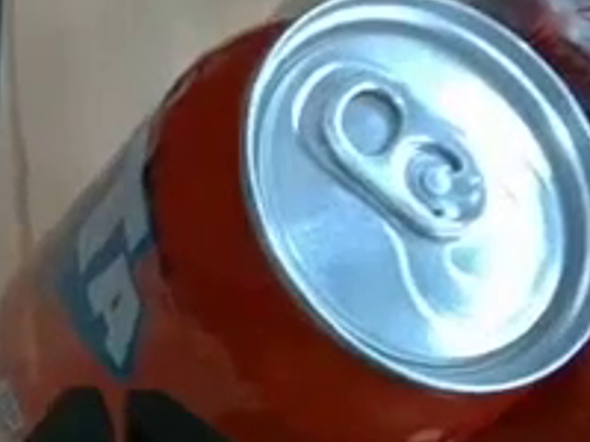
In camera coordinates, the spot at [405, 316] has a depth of 12 cm.
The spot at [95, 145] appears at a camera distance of 41 cm.
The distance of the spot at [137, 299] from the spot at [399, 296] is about 3 cm.
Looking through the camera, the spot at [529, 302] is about 13 cm away.
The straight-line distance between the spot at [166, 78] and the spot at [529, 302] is 33 cm.
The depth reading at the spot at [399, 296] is 12 cm.
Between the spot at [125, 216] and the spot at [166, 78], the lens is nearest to the spot at [125, 216].
